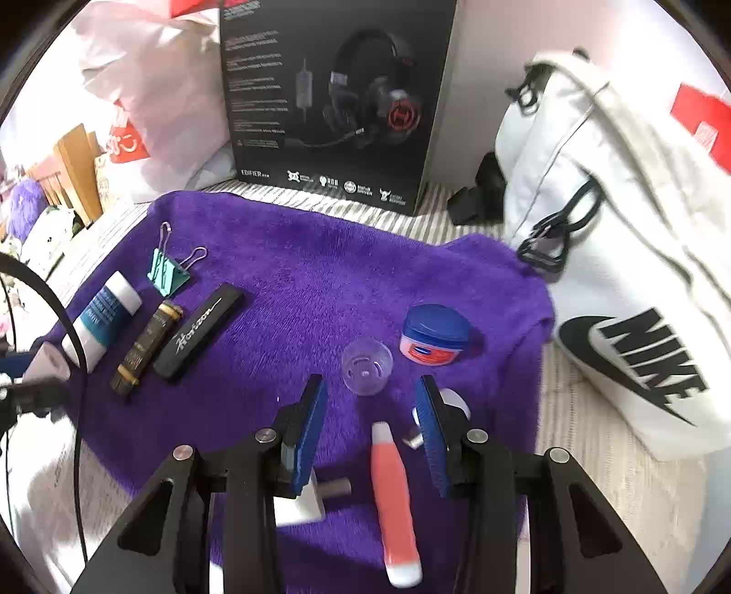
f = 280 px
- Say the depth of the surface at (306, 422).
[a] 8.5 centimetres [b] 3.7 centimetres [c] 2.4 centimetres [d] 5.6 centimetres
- a
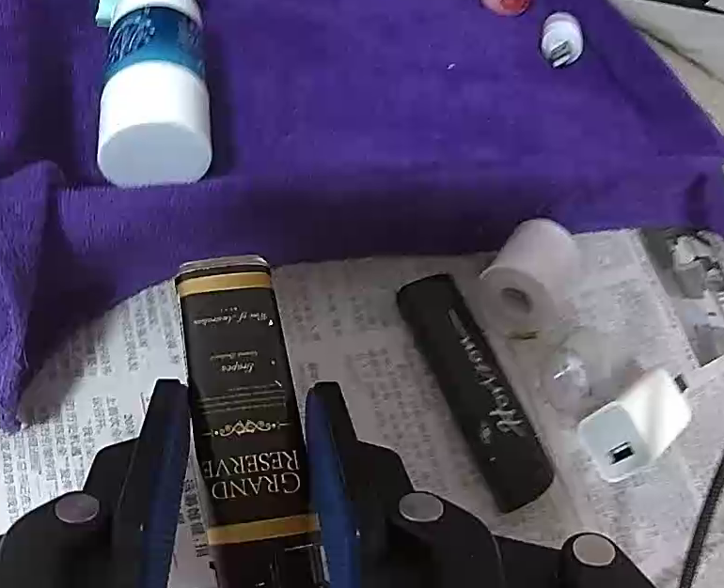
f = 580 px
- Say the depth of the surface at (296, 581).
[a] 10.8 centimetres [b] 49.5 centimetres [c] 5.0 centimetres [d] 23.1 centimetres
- a
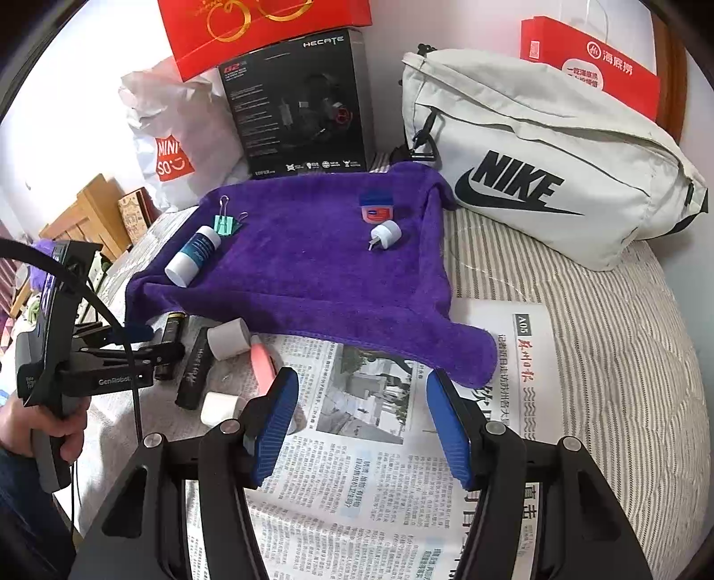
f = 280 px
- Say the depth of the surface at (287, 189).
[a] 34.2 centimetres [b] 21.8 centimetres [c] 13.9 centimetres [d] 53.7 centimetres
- a
